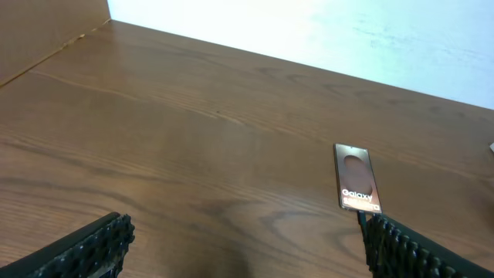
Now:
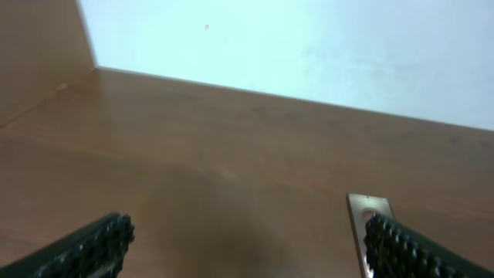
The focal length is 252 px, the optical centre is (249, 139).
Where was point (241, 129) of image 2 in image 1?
[246, 85]
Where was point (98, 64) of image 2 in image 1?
[110, 18]
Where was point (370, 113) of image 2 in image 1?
[363, 81]
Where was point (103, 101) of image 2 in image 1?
[119, 52]
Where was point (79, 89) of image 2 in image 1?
[95, 39]
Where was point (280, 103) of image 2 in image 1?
[282, 66]
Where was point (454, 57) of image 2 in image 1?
[444, 32]
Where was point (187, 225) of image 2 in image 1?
[198, 156]
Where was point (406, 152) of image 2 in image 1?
[390, 116]
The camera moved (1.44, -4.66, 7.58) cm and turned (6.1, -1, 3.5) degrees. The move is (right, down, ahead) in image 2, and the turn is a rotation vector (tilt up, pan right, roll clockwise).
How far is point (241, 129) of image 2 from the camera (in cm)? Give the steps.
Match in image 1: (246, 85)
Lens distortion: small
Without the rotation = (246, 85) rotated by (-6.1, 1, -3.5) degrees = (248, 113)
Parallax in y = 113 - 129 = -16 px
Pixels from centre = 113 - 139 = -26 px
Depth = (focal length * move down - pixels from centre * move ahead) / parallax = (252 * (-4.66) - (-26) * 7.58) / (-16) = (-1174.32 - (-197.08)) / (-16) = -977.24 / (-16) = 61.1 cm
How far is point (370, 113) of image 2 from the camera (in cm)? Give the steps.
Match in image 1: (363, 81)
Lens distortion: small
Without the rotation = (363, 81) rotated by (-6.1, 1, -3.5) degrees = (363, 101)
Parallax in y = 101 - 113 = -12 px
Pixels from centre = 101 - 139 = -38 px
Depth = (focal length * move down - pixels from centre * move ahead) / parallax = (252 * (-4.66) - (-38) * 7.58) / (-12) = (-1174.32 - (-288.04)) / (-12) = -886.28 / (-12) = 73.9 cm
